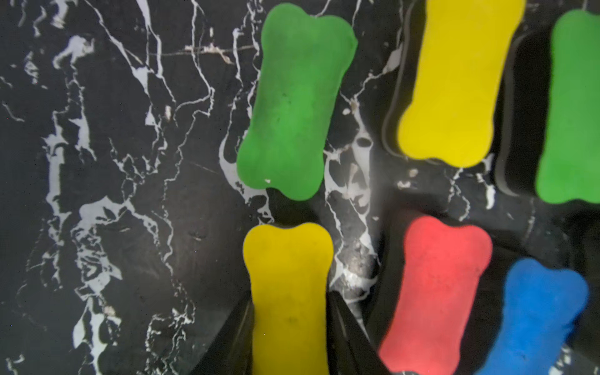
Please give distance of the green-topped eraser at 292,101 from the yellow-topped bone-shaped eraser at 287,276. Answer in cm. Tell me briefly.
roughly 6.7 cm
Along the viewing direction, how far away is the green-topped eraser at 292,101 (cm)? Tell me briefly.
About 8.6 cm from the camera.
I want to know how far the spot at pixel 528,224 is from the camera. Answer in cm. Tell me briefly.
It's roughly 11.0 cm from the lens.
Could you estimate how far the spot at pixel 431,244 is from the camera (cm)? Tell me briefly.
Estimated at 9.3 cm.
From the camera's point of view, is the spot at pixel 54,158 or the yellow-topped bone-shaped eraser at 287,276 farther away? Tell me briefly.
Probably the spot at pixel 54,158.
